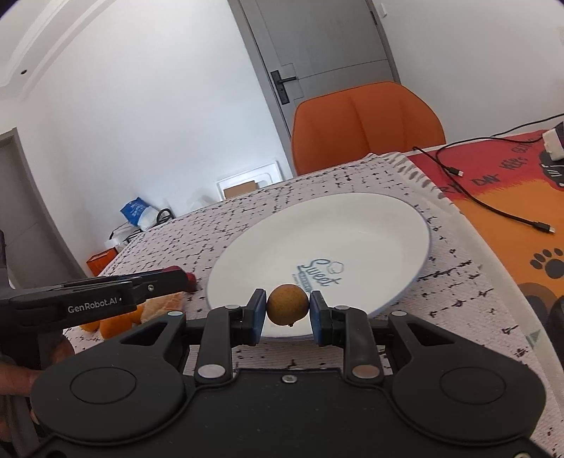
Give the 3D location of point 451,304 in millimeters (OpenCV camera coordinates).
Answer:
(121, 54, 165)

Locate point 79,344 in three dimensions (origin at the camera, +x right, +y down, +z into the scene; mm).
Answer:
(-307, 163, 267)

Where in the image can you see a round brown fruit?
(287, 304)

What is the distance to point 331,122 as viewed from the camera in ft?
2.42

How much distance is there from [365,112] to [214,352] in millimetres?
833

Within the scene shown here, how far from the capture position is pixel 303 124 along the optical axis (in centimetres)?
72.5

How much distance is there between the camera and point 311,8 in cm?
121.5

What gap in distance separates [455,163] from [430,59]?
3.172 ft

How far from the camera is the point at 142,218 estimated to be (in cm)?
178.3

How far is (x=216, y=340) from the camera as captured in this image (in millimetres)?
71

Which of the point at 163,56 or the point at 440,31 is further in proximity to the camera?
the point at 163,56

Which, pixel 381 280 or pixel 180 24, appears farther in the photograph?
pixel 180 24

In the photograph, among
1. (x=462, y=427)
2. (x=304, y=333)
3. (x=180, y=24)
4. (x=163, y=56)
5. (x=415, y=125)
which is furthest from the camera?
(x=163, y=56)

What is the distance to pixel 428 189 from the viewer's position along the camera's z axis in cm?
30.2

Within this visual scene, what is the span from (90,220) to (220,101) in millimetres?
1725

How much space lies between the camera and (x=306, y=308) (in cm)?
12.3

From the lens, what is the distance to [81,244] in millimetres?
2178

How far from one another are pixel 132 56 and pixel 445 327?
7.295 ft
